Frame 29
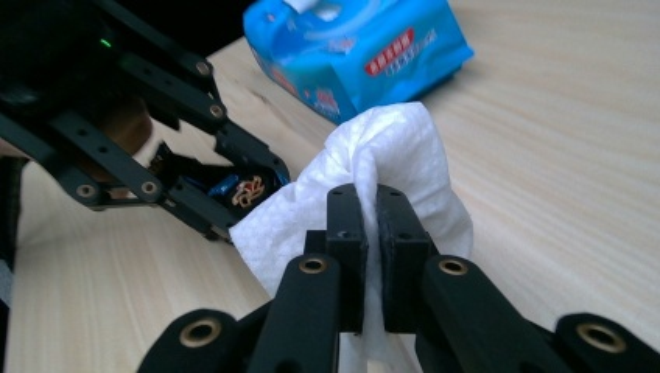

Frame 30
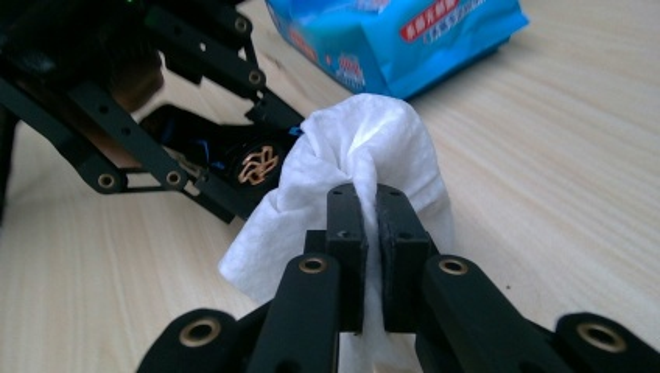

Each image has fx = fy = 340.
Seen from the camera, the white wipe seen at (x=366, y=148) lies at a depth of 0.101 meters.
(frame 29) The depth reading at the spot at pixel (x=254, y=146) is 0.166 meters.
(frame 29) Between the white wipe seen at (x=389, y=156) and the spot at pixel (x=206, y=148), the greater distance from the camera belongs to the spot at pixel (x=206, y=148).
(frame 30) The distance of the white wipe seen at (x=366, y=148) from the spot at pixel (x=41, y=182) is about 0.329 meters.
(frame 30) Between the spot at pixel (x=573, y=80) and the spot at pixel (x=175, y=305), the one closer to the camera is the spot at pixel (x=175, y=305).
